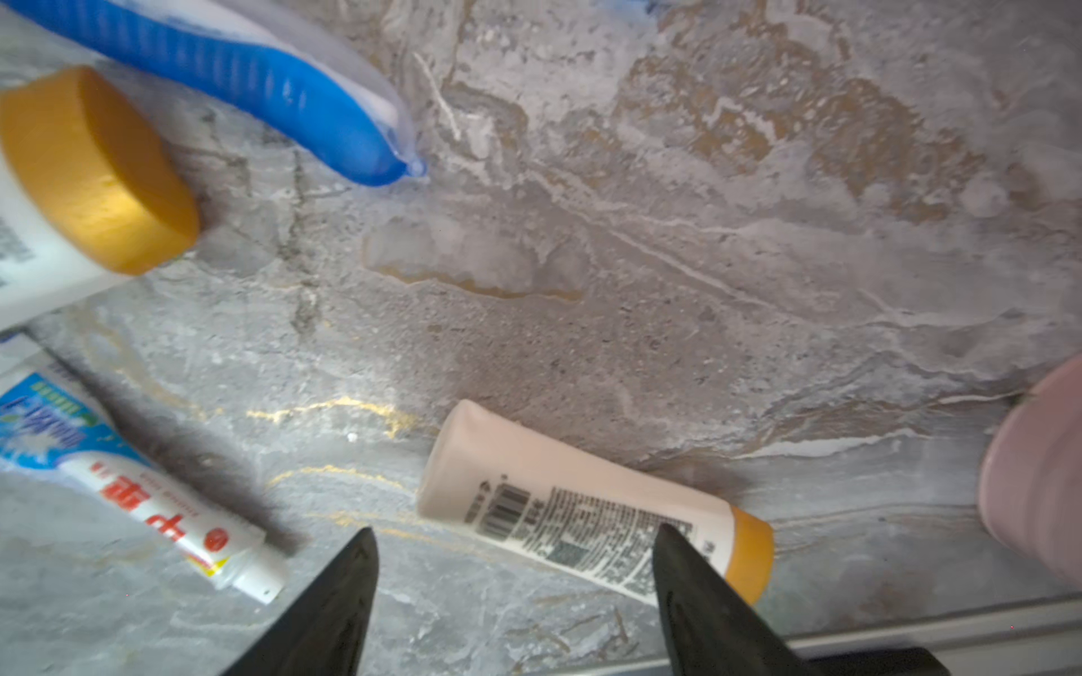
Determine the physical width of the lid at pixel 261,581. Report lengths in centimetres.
1.6 cm
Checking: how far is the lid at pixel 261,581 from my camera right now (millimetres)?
129 mm
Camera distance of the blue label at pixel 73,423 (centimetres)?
11.2 cm
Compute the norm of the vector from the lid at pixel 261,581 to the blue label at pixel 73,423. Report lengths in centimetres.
7.2 cm
